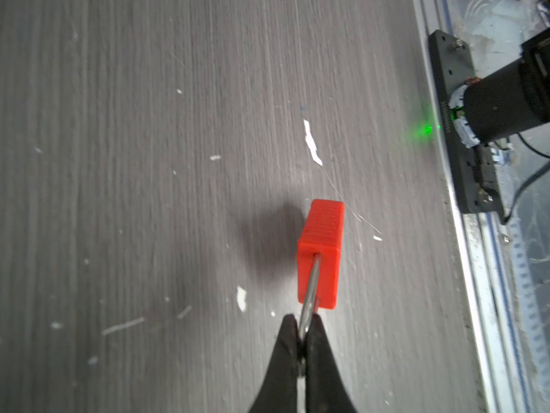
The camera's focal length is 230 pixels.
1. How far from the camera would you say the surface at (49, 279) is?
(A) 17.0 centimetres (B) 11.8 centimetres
B
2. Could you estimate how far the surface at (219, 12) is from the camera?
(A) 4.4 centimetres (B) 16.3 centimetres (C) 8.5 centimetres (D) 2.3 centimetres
B
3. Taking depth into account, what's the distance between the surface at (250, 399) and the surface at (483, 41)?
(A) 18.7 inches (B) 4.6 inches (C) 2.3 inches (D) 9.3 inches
A
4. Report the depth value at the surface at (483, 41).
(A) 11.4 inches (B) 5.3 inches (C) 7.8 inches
A
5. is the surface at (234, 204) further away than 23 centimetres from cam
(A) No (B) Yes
A
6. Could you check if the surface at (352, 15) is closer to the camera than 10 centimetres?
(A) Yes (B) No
B
